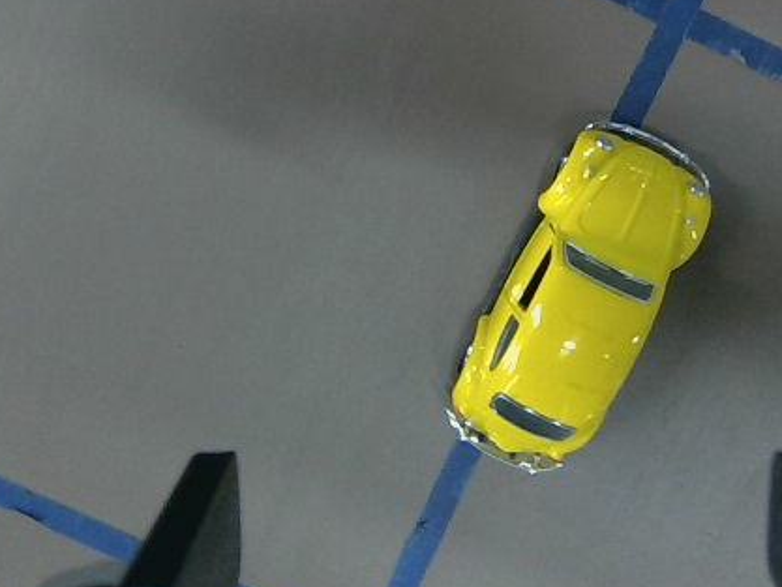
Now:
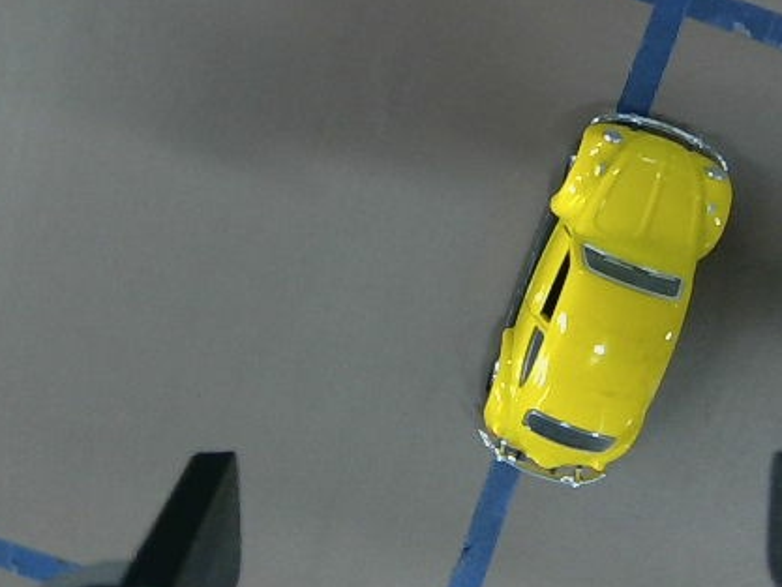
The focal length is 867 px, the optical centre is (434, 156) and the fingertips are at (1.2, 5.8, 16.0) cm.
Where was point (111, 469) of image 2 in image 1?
[88, 409]
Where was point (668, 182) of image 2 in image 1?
[652, 193]
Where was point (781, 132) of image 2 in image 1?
[763, 158]
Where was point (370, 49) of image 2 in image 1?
[382, 35]
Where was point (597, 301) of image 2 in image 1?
[573, 296]
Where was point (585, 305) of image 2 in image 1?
[562, 299]
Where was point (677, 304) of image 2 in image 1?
[648, 308]
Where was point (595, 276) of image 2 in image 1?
[574, 273]
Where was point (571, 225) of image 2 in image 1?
[555, 223]
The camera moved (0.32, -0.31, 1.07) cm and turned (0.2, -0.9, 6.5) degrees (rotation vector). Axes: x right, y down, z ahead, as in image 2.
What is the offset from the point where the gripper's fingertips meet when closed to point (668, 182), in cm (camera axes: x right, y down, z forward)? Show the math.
Match in image 1: (652, 193)
Lens distortion: small, but the parallax is too slight for a reliable depth
Depth by eye ≈ 23.8 cm
Right of the camera = (x - centre x) · depth / focal length = (668 - 434) · 23.8 / 867 = 6.4 cm
Down from the camera = (y - centre y) · depth / focal length = (182 - 156) · 23.8 / 867 = 0.7 cm
Offset = (right, down, depth) - fingertips = (6.4, 0.7, 23.8) - (1.2, 5.8, 16.0) = (5.2, -5.1, 7.8) cm
Would closing now pinch that exact spot? no
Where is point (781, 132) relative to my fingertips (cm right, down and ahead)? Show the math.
Match in image 1: (763, 158)
Lens distortion: small, but the parallax is too slight for a reliable depth
Depth by eye ≈ 26.0 cm
Right of the camera = (x - centre x) · depth / focal length = (781 - 434) · 26.0 / 867 = 10.4 cm
Down from the camera = (y - centre y) · depth / focal length = (132 - 156) · 26.0 / 867 = -0.7 cm
Offset = (right, down, depth) - fingertips = (10.4, -0.7, 26.0) - (1.2, 5.8, 16.0) = (9.2, -6.5, 10.0) cm
Would closing now pinch that exact spot? no
